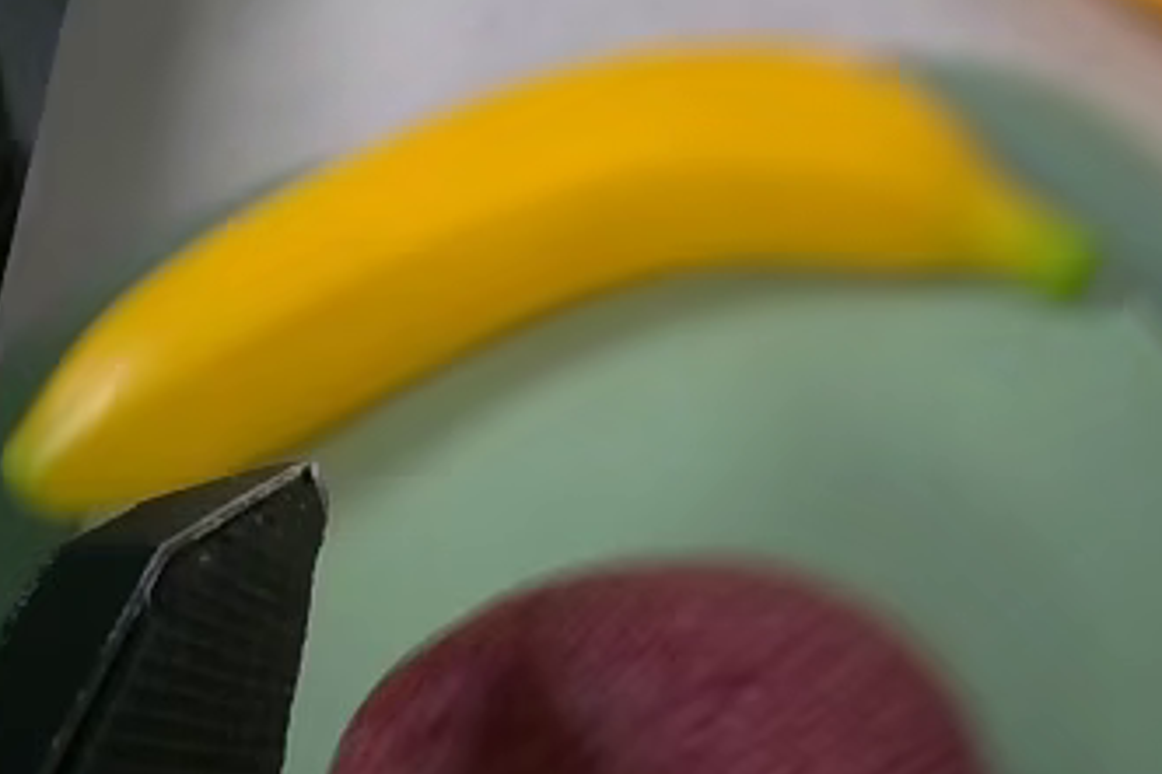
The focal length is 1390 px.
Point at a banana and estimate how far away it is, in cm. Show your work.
Location: (617, 173)
Edge pixels: (74, 346), (969, 147)
Size in pixels = sqrt((969 - 74)^2 + (346 - 147)^2) = 917 px
Real size: about 13.4 cm
Distance = focal length * real size / size in pixels = 1390 * 13.4 / 917 = 20.3 cm
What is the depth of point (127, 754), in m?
0.066
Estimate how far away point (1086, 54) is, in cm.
25.7
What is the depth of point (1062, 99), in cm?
24.9
